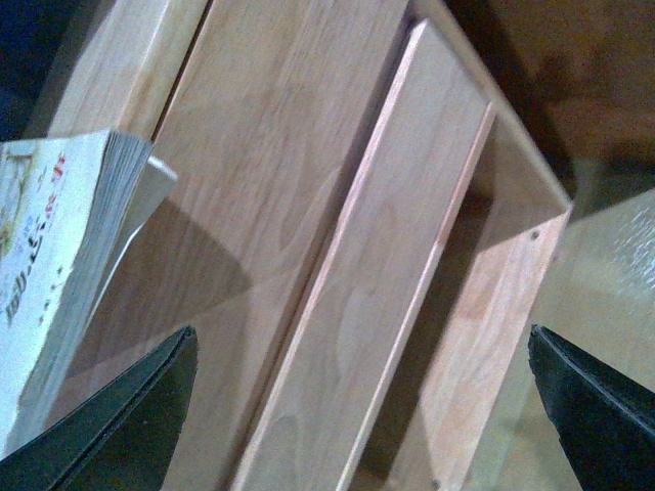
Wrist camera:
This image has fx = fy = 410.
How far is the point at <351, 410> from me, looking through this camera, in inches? Somewhere near 14.8 in.
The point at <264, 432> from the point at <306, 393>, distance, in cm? My estimate is 4.3 cm.
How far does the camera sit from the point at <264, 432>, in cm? Its depth is about 30.7 cm.
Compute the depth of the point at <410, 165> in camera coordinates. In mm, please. Estimated at 330 mm.
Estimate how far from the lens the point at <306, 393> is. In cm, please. Looks like 32.6 cm.
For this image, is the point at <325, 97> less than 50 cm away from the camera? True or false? True.
